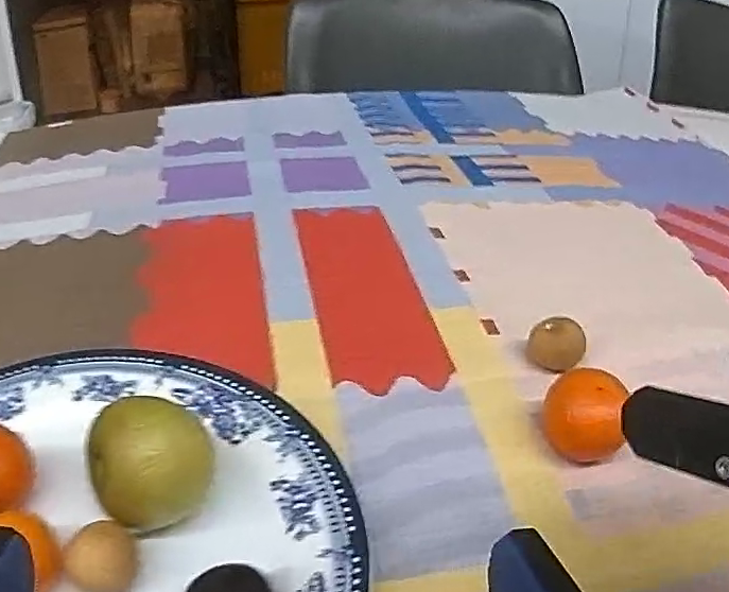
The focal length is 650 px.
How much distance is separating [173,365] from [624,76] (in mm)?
1270

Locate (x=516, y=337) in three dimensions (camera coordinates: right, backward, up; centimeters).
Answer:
(7.9, -33.2, -2.0)

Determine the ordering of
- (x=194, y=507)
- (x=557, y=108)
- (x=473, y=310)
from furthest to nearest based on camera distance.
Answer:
(x=557, y=108)
(x=473, y=310)
(x=194, y=507)

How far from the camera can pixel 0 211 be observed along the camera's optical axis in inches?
16.92

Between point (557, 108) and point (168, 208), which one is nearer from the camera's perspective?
point (168, 208)

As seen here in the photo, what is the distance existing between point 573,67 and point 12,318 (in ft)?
2.286

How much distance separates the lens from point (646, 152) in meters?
0.588

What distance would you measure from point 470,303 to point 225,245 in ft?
0.494

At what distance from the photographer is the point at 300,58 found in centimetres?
67.2

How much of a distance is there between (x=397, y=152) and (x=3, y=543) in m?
0.474

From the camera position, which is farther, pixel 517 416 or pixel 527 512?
pixel 517 416

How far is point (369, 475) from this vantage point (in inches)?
9.92

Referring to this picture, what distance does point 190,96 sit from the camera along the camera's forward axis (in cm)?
129.4

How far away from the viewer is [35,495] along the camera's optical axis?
22.3 centimetres

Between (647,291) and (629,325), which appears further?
(647,291)

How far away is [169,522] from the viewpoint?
8.14 inches

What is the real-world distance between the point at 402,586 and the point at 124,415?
113 millimetres

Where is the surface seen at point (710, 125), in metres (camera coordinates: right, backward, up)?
(0.420, -0.689, 0.209)

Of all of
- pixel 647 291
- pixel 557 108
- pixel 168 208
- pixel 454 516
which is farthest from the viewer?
pixel 557 108

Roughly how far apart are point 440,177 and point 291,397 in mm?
261

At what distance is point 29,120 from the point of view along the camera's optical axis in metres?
1.065

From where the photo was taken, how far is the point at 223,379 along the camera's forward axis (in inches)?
10.77

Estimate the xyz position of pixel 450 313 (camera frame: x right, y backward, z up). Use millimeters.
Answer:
(46, -346, -9)
